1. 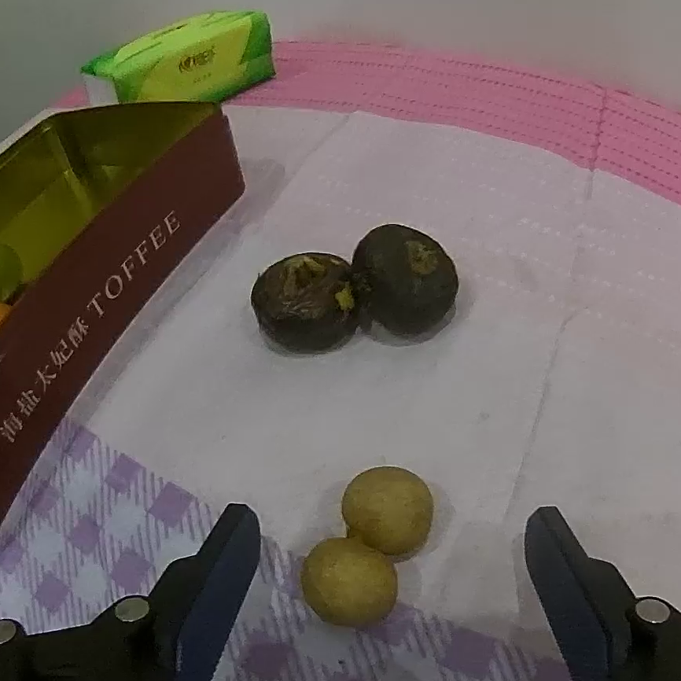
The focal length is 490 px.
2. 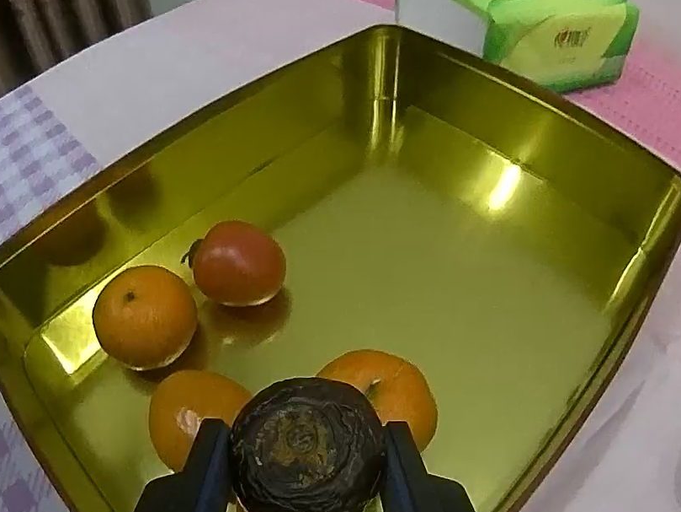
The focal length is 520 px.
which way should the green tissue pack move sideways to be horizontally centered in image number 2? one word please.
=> left
